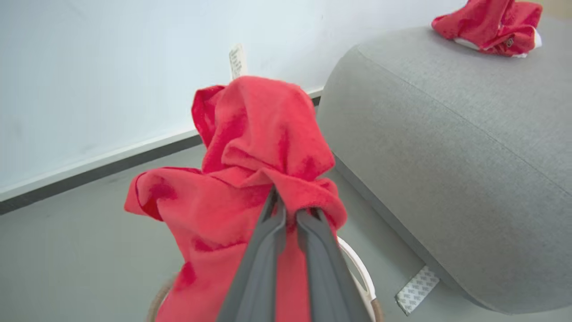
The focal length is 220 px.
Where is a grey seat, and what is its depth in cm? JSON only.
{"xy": [445, 116], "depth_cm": 32.5}
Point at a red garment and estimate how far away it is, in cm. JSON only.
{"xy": [495, 23], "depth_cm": 32.0}
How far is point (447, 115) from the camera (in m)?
0.324
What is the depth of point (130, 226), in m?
0.508
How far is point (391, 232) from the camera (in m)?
0.545
